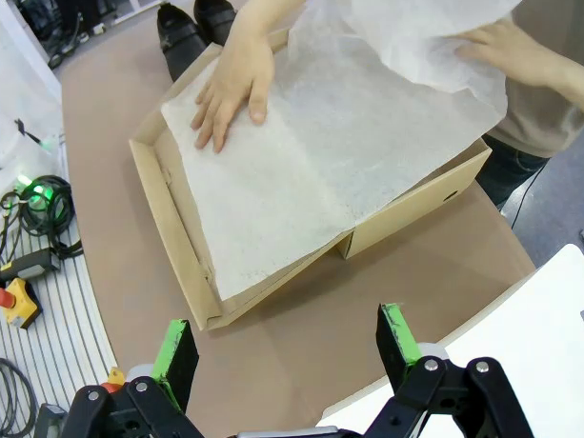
Comparing pixel (341, 389) and pixel (532, 246), the smaller distance from the camera belongs to pixel (341, 389).
Pixel (499, 129) lies at roughly 560 mm from the camera.
Depth-wise, of pixel (529, 337) and pixel (45, 352), the nearer is pixel (529, 337).
From the camera, pixel (29, 74) is more distant than pixel (38, 285) by 664 mm.
From pixel (532, 246) to pixel (38, 285) it is 1804 mm.
